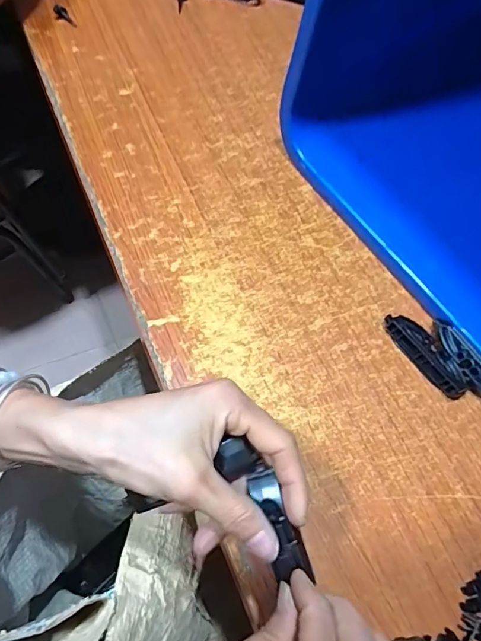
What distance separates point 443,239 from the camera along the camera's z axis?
583 millimetres

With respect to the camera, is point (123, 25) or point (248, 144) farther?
point (123, 25)

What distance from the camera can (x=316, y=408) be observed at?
0.363 metres

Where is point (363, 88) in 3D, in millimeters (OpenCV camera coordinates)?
(105, -201, 464)

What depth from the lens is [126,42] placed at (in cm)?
52.7

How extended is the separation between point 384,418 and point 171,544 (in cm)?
19.6

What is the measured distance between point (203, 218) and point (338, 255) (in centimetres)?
12.7

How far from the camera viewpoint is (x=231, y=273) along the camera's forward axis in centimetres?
40.9

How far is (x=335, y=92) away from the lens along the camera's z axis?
1.472 feet

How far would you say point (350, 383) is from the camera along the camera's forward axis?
377 mm

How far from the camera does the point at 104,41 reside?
0.523 meters

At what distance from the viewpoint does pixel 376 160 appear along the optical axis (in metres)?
0.517

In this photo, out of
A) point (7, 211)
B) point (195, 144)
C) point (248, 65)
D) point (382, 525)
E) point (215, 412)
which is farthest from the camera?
point (7, 211)

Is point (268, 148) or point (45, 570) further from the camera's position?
point (268, 148)

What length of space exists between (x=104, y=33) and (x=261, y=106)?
0.191 metres

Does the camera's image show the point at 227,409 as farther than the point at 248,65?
No

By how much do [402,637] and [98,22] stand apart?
2.110ft

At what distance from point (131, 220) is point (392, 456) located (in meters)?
0.296

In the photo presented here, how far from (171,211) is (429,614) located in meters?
0.377

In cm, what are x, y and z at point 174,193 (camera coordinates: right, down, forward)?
(-6.6, -11.2, 44.2)

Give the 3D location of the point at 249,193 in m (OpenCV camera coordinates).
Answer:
(0.003, -0.112, 0.455)

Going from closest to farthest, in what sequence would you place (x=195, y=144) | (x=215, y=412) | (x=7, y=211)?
(x=215, y=412) → (x=195, y=144) → (x=7, y=211)

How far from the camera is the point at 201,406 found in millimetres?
213
